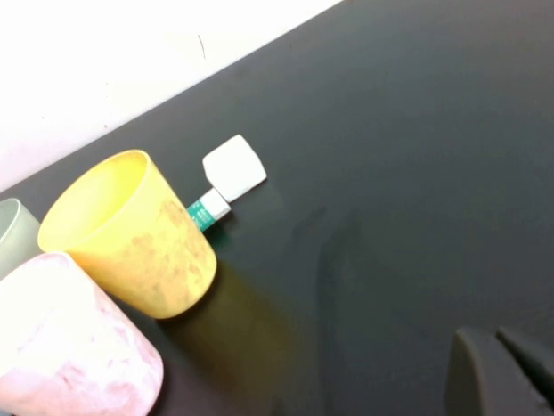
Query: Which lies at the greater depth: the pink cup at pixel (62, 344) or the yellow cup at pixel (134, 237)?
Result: the yellow cup
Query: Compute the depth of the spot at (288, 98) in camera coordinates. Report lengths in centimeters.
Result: about 38.1 centimeters
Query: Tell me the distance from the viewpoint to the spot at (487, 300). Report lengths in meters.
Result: about 0.204 meters
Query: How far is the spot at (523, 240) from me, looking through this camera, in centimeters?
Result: about 21.4 centimeters
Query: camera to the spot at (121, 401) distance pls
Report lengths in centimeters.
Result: about 23.3 centimeters
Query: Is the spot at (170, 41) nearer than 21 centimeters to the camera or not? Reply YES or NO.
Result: NO
